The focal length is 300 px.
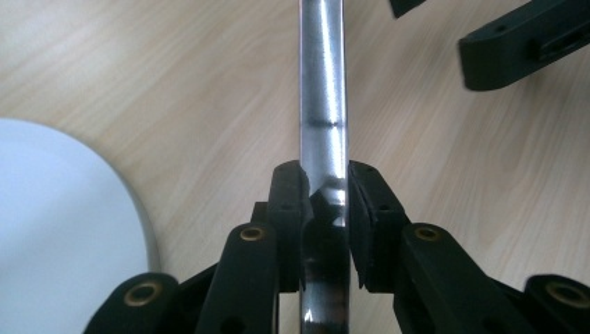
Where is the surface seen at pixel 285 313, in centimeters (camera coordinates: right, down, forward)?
(-0.4, 7.1, 14.6)

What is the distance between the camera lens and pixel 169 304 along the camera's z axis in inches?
2.13

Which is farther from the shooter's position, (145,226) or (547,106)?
(547,106)

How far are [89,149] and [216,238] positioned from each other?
86mm

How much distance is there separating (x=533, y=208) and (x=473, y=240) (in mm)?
45

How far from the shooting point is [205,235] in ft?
0.533

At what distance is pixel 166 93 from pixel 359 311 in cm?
17.3

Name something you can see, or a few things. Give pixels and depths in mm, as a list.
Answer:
- long steel utensil [323,89]: 89 mm

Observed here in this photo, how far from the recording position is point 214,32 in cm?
21.7

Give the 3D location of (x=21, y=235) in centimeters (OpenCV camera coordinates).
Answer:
(-13.5, 3.4, 14.8)

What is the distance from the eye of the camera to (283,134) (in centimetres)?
18.8

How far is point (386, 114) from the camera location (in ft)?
0.643

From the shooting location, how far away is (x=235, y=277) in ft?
0.186

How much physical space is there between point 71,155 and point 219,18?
5.35 inches

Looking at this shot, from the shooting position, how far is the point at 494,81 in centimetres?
10.7

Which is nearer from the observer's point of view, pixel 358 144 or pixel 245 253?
pixel 245 253

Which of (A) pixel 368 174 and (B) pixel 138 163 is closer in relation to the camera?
(A) pixel 368 174

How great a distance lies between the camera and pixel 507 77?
10.6 cm
